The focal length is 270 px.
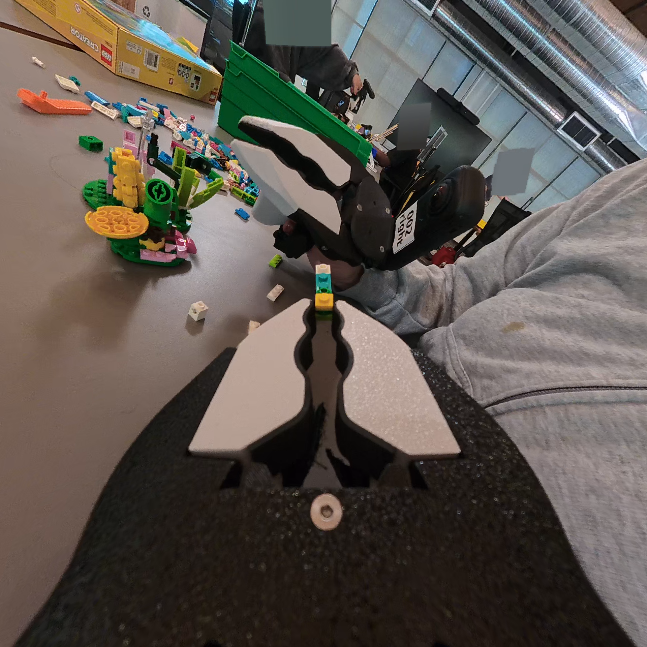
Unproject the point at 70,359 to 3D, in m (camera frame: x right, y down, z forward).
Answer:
(-0.124, 0.017, 0.133)

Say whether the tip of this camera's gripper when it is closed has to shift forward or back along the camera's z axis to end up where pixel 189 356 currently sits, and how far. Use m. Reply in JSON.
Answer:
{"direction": "forward", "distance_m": 0.024}

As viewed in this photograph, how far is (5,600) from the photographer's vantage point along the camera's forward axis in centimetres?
8.1

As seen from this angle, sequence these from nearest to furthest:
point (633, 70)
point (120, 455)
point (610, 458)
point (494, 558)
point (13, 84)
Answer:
1. point (494, 558)
2. point (120, 455)
3. point (610, 458)
4. point (13, 84)
5. point (633, 70)

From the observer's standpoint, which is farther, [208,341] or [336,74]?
[336,74]

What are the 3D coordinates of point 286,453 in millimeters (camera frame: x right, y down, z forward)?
(-10, 34, 70)

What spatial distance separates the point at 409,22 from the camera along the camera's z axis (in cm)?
480.5

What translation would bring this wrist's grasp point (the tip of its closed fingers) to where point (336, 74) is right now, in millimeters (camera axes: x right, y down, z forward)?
(74, -1427, 1425)

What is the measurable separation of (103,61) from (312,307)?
618 millimetres

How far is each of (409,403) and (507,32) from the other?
5986 mm

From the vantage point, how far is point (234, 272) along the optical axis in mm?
250

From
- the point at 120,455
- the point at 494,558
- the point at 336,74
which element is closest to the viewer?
the point at 494,558

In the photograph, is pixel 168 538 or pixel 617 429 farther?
pixel 617 429

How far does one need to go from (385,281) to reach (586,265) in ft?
0.564

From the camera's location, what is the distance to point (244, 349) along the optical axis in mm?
94

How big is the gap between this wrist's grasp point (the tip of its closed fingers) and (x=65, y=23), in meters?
0.665

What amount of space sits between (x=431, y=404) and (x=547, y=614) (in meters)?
0.041

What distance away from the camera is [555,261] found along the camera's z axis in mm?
245

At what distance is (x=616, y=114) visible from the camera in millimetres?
3680

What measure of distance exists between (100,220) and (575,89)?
6.072 meters

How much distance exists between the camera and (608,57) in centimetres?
316.1

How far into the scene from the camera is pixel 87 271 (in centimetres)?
17.1

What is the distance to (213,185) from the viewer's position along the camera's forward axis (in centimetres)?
25.2

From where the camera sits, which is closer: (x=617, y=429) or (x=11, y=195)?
(x=617, y=429)

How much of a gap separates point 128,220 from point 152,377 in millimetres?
104

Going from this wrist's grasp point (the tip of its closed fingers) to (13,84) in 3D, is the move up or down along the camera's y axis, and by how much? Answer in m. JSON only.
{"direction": "up", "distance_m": 0.227}

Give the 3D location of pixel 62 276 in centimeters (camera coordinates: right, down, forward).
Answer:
(-15.3, -2.8, 15.9)
